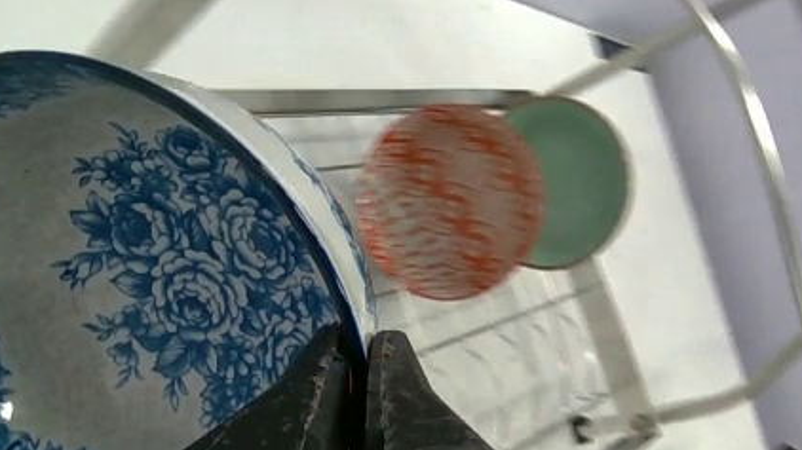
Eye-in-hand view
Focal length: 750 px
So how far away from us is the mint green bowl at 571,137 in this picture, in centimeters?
51.1 cm
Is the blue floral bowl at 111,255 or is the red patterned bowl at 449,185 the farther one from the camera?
the red patterned bowl
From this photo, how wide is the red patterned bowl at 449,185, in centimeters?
11.4 cm
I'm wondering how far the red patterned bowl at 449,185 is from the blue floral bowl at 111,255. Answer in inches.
12.3 in
